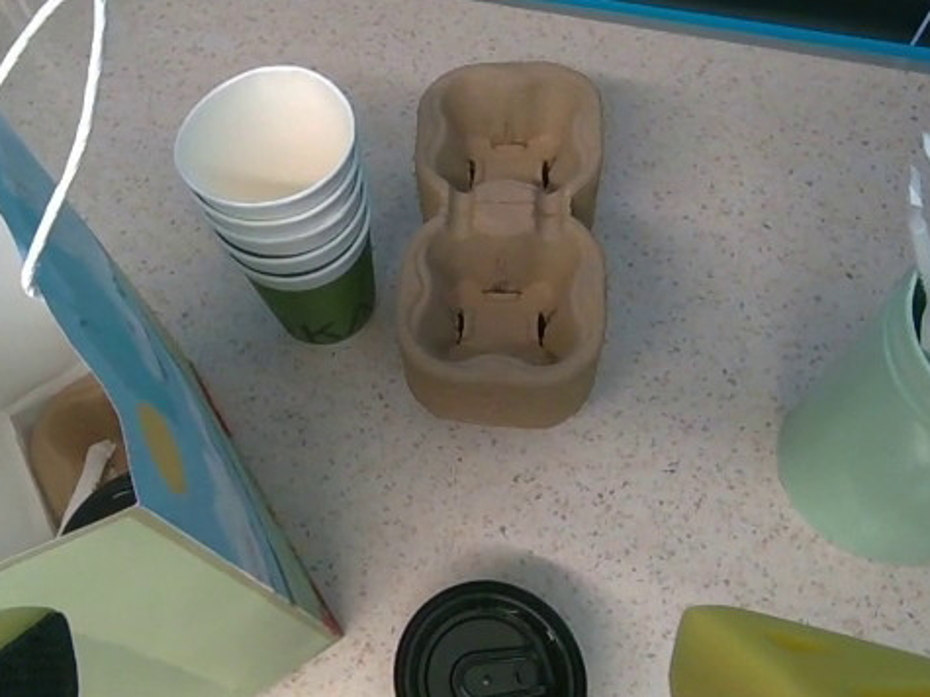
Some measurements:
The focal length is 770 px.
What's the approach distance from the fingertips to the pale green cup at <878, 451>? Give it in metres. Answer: about 0.212 m
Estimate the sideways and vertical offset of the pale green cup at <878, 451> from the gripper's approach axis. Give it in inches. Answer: right by 8.8 in, down by 4.3 in
